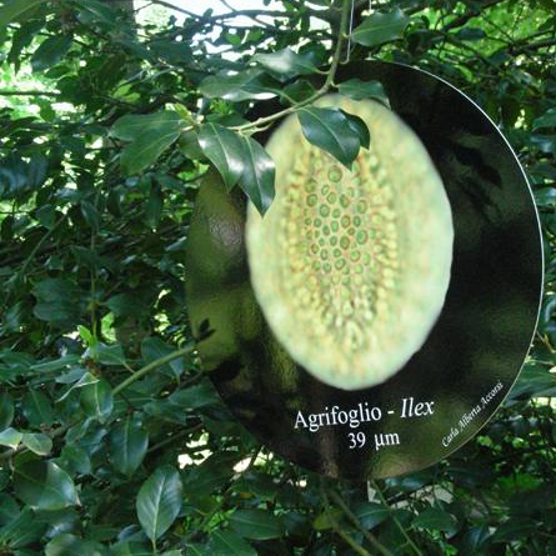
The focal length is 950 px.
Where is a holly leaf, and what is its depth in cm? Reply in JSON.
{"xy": [258, 175], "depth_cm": 73.1}
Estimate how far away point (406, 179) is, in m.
0.816
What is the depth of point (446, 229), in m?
0.813
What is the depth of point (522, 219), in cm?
80.4
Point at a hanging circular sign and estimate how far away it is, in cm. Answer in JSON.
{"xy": [370, 282], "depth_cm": 81.7}
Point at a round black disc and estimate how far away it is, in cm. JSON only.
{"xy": [445, 354], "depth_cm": 81.5}
